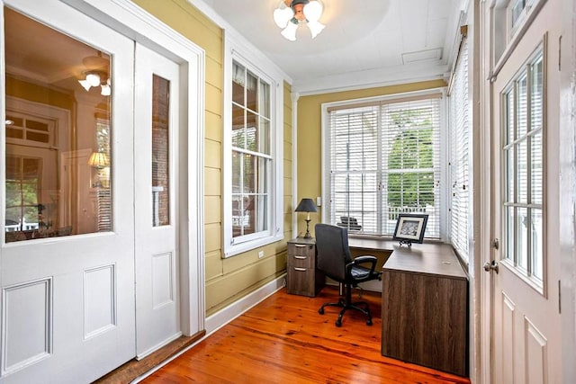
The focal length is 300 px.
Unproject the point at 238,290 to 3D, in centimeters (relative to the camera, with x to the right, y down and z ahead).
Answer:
(-50, 101, 302)

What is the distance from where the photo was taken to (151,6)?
6.72 feet

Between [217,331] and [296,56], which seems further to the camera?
[296,56]

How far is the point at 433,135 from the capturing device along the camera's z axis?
3.55 m

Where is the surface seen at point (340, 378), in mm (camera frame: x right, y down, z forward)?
(354, 1254, 1997)

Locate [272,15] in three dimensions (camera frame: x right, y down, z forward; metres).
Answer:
(-0.14, -1.52, 2.56)

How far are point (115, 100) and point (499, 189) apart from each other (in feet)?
7.54

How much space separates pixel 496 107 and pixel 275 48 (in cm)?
230

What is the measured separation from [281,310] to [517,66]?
2772 millimetres

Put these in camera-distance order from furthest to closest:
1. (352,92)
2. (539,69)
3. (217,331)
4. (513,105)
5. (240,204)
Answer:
(352,92)
(240,204)
(217,331)
(513,105)
(539,69)

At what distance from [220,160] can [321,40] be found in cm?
156

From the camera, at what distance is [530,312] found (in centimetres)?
113

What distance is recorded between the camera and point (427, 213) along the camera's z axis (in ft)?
11.6

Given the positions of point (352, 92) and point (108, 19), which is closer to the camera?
point (108, 19)

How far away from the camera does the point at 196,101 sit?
7.98 ft

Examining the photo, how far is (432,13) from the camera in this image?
8.34ft

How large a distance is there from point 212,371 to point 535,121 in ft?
7.52

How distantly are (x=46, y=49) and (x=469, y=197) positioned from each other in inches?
105

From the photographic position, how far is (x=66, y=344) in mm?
1649

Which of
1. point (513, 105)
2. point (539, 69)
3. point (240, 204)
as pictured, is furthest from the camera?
point (240, 204)

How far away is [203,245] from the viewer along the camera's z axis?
98.7 inches

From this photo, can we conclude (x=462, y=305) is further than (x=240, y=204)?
No

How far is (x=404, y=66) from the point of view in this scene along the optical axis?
3.57 m
